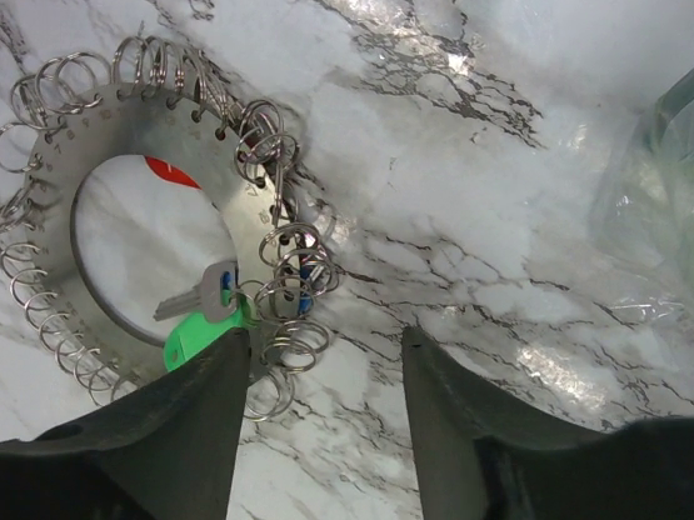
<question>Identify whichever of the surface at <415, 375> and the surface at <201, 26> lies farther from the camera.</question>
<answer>The surface at <201, 26></answer>
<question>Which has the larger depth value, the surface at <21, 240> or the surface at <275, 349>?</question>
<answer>The surface at <21, 240></answer>
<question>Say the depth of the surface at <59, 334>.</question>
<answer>24.8 cm</answer>
